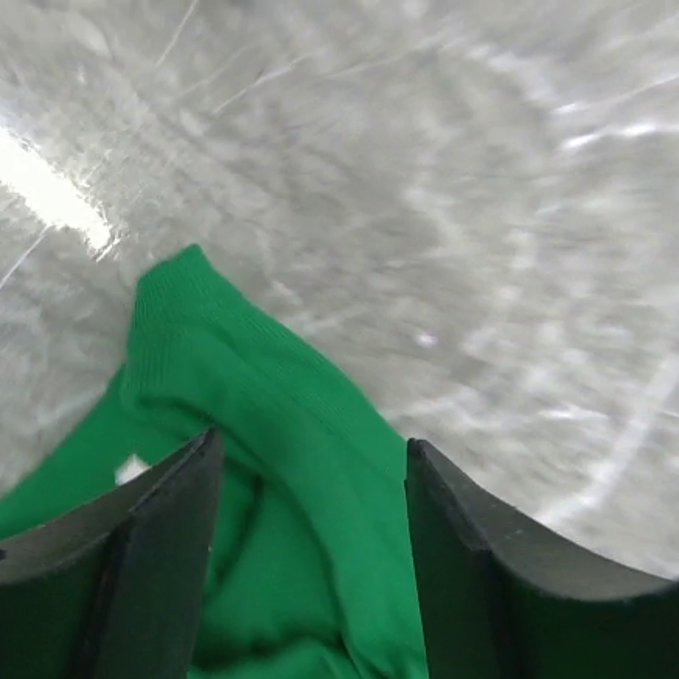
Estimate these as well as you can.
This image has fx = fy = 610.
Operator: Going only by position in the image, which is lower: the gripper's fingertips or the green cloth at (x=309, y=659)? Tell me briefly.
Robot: In the image, the green cloth at (x=309, y=659) appears lower than the gripper's fingertips.
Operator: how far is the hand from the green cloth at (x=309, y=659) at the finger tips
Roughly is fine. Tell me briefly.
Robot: The green cloth at (x=309, y=659) sits 14 centimeters from the gripper's fingertips.
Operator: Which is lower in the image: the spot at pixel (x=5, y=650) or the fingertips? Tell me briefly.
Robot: The spot at pixel (x=5, y=650) is lower in the image.
